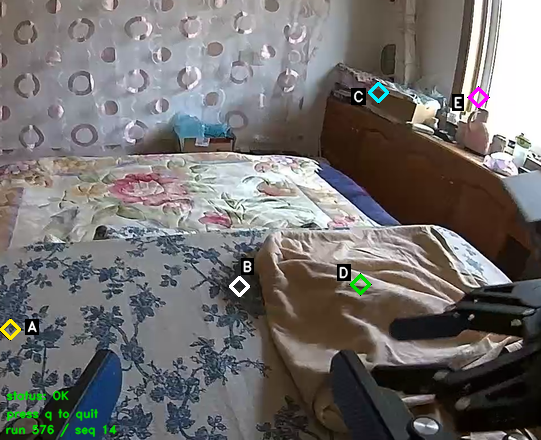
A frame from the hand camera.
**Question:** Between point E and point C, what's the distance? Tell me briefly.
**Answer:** Close to 0.657 m.

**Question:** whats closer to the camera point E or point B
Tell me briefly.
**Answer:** It looks like point B is nearer.

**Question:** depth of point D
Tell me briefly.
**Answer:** Somewhere near 0.317 m.

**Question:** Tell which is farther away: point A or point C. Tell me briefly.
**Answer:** I'd go with point C.

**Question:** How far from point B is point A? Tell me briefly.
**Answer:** Straight line: 0.211 m.

